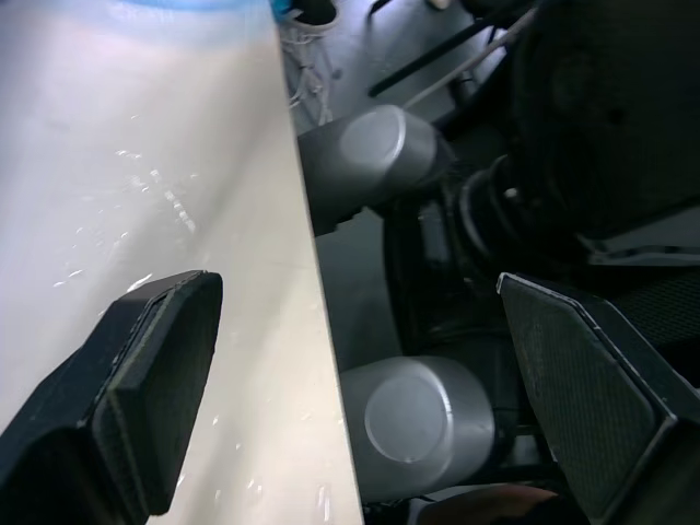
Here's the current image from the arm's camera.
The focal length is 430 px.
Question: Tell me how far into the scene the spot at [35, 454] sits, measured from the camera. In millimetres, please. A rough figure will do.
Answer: about 50 mm

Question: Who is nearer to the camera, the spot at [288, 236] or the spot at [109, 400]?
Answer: the spot at [109, 400]

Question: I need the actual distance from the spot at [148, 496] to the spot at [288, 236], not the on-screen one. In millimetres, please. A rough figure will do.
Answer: about 196 mm

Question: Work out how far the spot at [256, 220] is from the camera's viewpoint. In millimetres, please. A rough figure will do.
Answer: about 252 mm

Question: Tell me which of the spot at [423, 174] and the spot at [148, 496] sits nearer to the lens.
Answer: the spot at [148, 496]

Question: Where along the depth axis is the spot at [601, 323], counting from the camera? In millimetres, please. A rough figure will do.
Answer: about 69 mm

